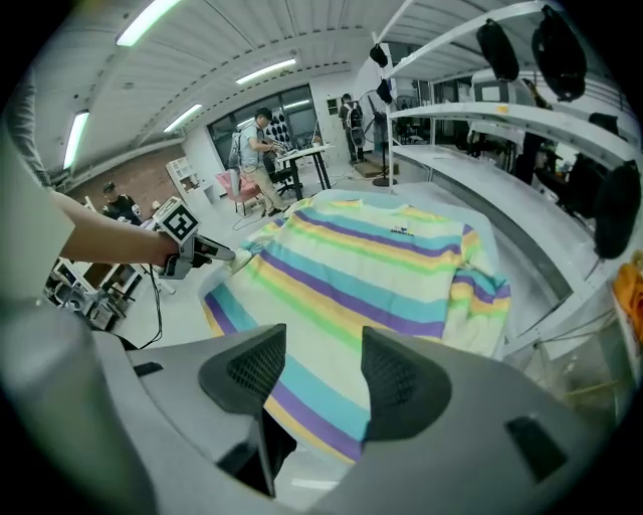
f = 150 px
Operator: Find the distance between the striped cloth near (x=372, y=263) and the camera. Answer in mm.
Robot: Approx. 286 millimeters.
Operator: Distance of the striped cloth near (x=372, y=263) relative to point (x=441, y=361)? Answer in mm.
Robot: Approx. 240 millimeters.
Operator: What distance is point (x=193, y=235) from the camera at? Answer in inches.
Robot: Approx. 9.9 inches.
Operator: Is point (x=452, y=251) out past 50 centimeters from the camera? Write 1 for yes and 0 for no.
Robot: 0
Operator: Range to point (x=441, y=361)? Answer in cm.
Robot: Approx. 5.1 centimeters.
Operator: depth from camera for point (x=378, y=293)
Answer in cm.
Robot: Approx. 23.6 centimeters.
